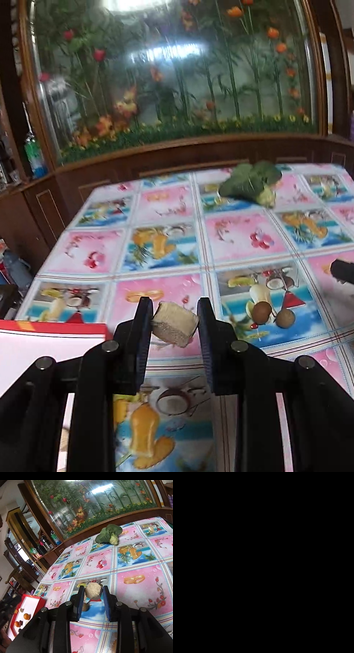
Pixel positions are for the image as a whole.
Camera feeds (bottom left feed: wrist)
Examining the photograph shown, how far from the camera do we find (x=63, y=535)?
145.6 centimetres

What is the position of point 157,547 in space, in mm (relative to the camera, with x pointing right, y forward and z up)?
(234, 190, 67)

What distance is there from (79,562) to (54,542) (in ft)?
4.613

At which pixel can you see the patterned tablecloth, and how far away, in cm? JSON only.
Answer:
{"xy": [133, 593], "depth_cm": 14.6}

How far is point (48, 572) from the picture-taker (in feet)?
1.651

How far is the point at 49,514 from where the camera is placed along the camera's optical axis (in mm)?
1205

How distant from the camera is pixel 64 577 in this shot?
1.150 feet

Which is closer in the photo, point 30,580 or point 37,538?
point 37,538

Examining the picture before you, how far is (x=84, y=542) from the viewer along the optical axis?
53.7 cm

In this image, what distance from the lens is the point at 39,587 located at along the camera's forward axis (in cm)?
40.8

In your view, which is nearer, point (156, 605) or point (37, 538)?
point (156, 605)

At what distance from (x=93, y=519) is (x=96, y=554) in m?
1.048

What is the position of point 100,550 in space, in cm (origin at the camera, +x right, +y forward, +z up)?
(6.2, 37.0, 7.3)

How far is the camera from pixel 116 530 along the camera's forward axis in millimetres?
332

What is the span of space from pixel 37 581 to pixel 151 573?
1433mm

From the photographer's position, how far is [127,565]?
8.45 inches

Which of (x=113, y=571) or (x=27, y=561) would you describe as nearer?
(x=113, y=571)

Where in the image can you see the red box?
(27, 607)

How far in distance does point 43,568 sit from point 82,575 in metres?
2.164
